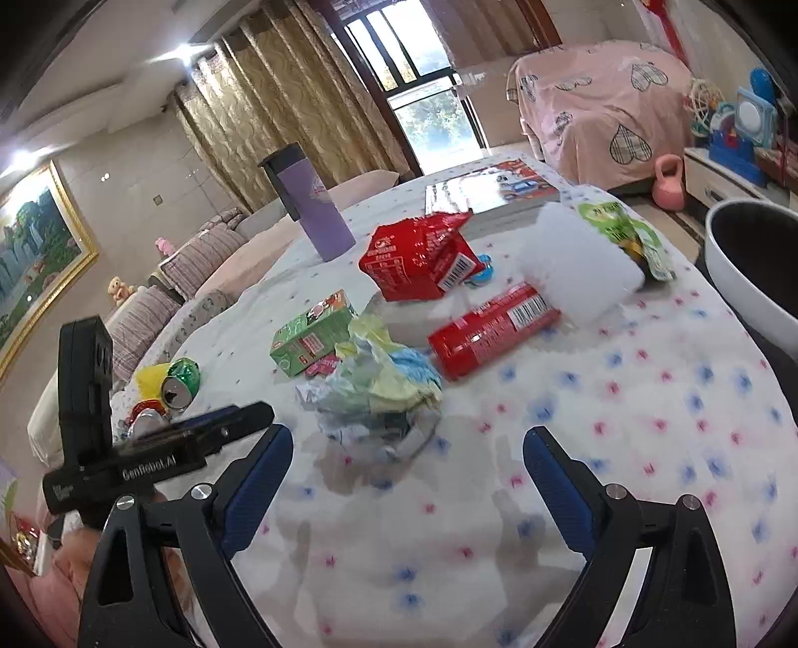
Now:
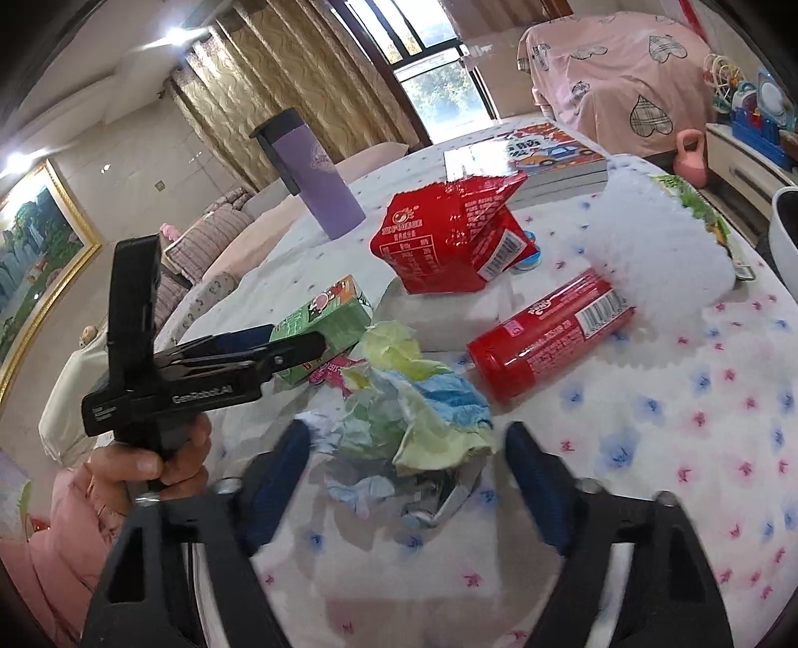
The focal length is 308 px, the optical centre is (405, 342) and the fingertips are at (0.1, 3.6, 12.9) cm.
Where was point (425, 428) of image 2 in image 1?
[389, 374]
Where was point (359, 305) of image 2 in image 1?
[349, 313]
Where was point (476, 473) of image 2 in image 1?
[430, 425]
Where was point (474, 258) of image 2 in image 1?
[434, 274]
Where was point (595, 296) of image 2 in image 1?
[524, 299]
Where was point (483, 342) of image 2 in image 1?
[439, 335]
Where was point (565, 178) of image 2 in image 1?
[523, 209]
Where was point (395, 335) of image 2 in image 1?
[373, 324]
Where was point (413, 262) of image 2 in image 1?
[389, 277]
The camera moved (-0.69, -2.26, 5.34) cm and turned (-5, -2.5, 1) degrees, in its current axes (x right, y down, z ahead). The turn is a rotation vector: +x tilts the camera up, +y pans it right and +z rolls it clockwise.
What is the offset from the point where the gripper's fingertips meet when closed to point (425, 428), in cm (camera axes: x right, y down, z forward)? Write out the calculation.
In image 1: (389, 374)
Lens distortion: small
With the camera's turn undone = (389, 374) rotated by (5, 2.5, -1) degrees = (403, 347)
Shift in y = 347 - 428 = -81 px
Pixels from centre = 347 - 342 = 5 px
Depth = (focal length · move down - pixels from centre · move ahead) / shift = (308 · (-2.26) - 5 · 5.34) / (-81) = (-696.08 - 26.7) / (-81) = -722.78 / (-81) = 8.9 cm
Right of the camera = (x - centre x) · depth / focal length = (425 - 405) · 8.9 / 308 = 0.6 cm
Down from the camera = (y - centre y) · depth / focal length = (428 - 342) · 8.9 / 308 = 2.5 cm
Offset = (right, down, depth) - fingertips = (0.6, 2.5, 8.9) - (0.1, 3.6, 12.9) = (0.5, -1.1, -4.0) cm
Would closing now pinch that exact spot? no
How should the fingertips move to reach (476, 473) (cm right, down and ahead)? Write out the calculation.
In image 1: (430, 425)
Lens distortion: too large to triangulate
Depth by eye ≈ 11.6 cm
Right of the camera ≈ 2.9 cm
Down from the camera ≈ 5.4 cm
Offset = (right, down, depth) - fingertips = (2.9, 5.4, 11.6) - (0.1, 3.6, 12.9) = (2.8, 1.8, -1.3) cm
Would closing now pinch that exact spot? maybe
